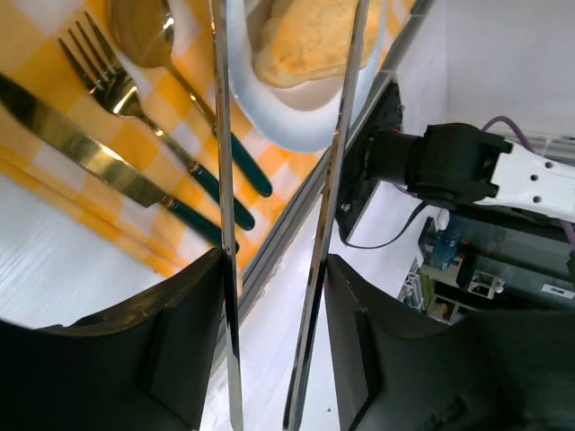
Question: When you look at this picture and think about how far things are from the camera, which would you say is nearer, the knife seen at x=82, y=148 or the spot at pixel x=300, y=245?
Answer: the knife seen at x=82, y=148

